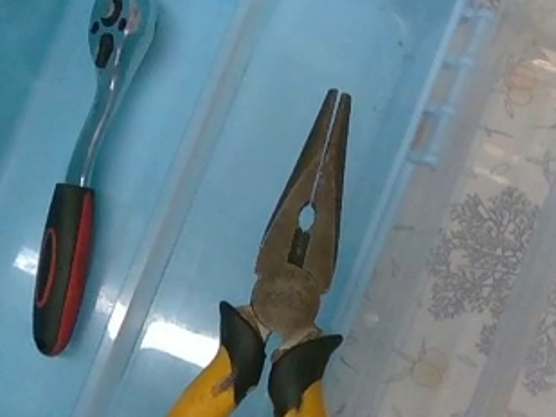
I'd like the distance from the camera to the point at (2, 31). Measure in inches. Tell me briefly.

The estimated depth of the point at (2, 31) from the camera is 9.7 inches.

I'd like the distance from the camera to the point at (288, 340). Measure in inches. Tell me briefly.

The estimated depth of the point at (288, 340) from the camera is 7.5 inches.

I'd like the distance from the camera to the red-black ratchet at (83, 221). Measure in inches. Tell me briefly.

The estimated depth of the red-black ratchet at (83, 221) from the camera is 10.3 inches.

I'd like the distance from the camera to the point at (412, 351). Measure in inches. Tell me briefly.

The estimated depth of the point at (412, 351) from the camera is 10.8 inches.

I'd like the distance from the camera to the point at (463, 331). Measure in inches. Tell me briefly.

The estimated depth of the point at (463, 331) from the camera is 10.9 inches.

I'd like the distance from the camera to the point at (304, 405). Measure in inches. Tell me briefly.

The estimated depth of the point at (304, 405) from the camera is 7.3 inches.

